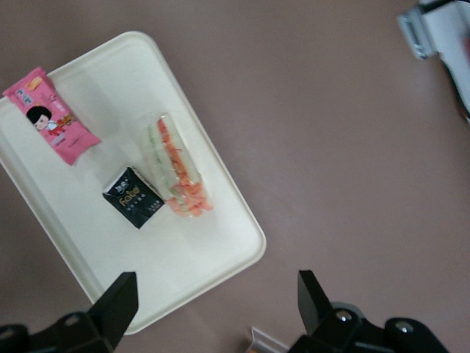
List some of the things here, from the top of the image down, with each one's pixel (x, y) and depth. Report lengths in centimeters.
- white plastic tray: [114, 88], 40.5 cm
- pink snack package: [35, 95], 35.8 cm
- wrapped sandwich: [174, 173], 38.5 cm
- black snack packet: [129, 194], 38.4 cm

